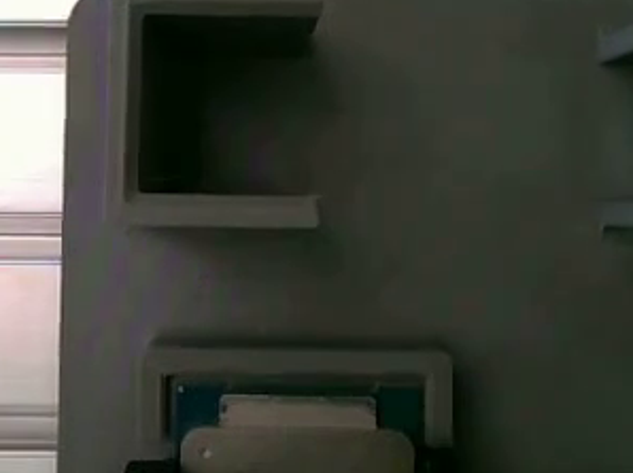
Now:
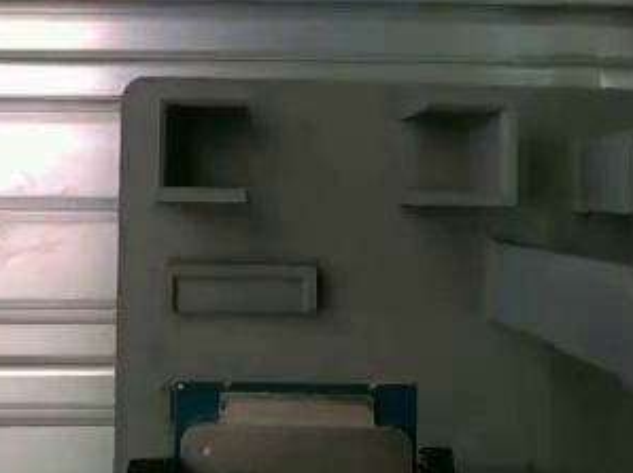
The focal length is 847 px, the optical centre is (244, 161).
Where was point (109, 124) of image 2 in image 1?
[52, 74]
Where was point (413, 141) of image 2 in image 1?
[627, 102]
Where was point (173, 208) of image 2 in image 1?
[170, 237]
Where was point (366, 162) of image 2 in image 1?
[541, 149]
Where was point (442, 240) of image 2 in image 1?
out of view
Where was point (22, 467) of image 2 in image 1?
out of view
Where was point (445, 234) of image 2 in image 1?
out of view
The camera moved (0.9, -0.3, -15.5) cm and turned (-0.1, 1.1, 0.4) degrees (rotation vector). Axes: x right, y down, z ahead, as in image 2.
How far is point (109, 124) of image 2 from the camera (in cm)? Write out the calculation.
Match in image 1: (52, 74)
Lens distortion: small
Corrected for the turn = (52, 74) rotated by (0.1, -1.1, -0.4) degrees = (34, 74)
Shift in x = 34 − 109 = -75 px
Pixels from centre = 34 − 244 = -210 px
Depth = (focal length × move right − pixels from centre × move ahead) / shift = (847 × 0.9 − (-210) × (-15.5)) / (-75) = (762.3 − 3255) / (-75) = -2492.7 / (-75) = 33.2 cm
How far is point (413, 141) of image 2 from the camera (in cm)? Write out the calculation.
Match in image 1: (627, 102)
Lens distortion: small
Corrected for the turn = (627, 102) rotated by (0.1, -1.1, -0.4) degrees = (607, 98)
Shift in x = 607 − 413 = 194 px
Pixels from centre = 607 − 244 = 363 px
Depth = (focal length × move right − pixels from centre × move ahead) / shift = (847 × 0.9 − 363 × (-15.5)) / 194 = (762.3 − (-5626.5)) / 194 = 6388.8 / 194 = 32.9 cm
